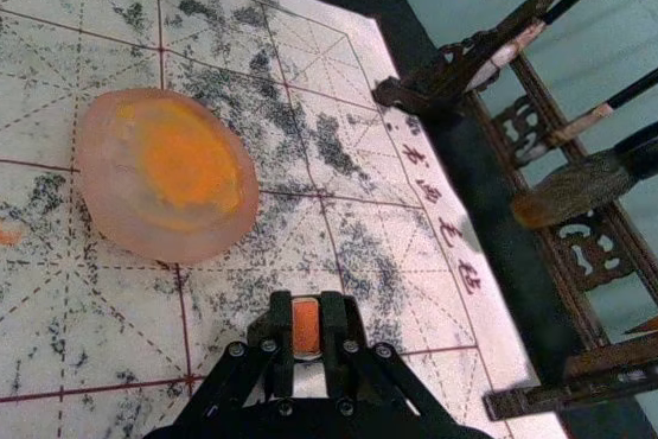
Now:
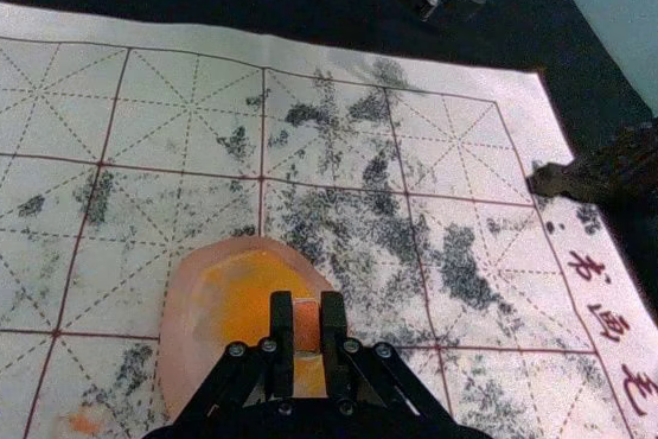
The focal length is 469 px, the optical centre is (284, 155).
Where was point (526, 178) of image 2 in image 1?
[372, 90]
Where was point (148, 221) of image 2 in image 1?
[49, 66]
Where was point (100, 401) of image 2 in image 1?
[14, 217]
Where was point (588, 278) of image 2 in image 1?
[415, 162]
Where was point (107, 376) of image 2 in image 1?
[19, 196]
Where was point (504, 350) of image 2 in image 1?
[365, 201]
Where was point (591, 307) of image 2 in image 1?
[418, 181]
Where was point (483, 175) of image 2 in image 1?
[341, 82]
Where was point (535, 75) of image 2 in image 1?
[373, 20]
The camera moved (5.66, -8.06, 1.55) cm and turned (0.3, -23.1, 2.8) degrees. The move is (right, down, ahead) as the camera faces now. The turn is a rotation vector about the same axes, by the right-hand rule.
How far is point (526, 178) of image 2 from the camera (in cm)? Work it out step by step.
Same point in image 1: (372, 90)
Lens distortion: small
Without the rotation = (372, 90) rotated by (-0.3, 23.1, -2.8) degrees = (593, 71)
Shift in y = 71 - 178 = -107 px
Pixels from centre = 71 - 155 = -84 px
Depth = (focal length * move down - pixels from centre * move ahead) / shift = (469 * (-8.06) - (-84) * 1.55) / (-107) = (-3780.14 - (-130.2)) / (-107) = -3649.94 / (-107) = 34.1 cm
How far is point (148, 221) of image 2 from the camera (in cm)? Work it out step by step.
Same point in image 1: (49, 66)
Lens distortion: small
Without the rotation = (49, 66) rotated by (-0.3, 23.1, -2.8) degrees = (252, 84)
Shift in y = 84 - 221 = -137 px
Pixels from centre = 84 - 155 = -71 px
Depth = (focal length * move down - pixels from centre * move ahead) / shift = (469 * (-8.06) - (-71) * 1.55) / (-137) = (-3780.14 - (-110.05)) / (-137) = -3670.09 / (-137) = 26.8 cm
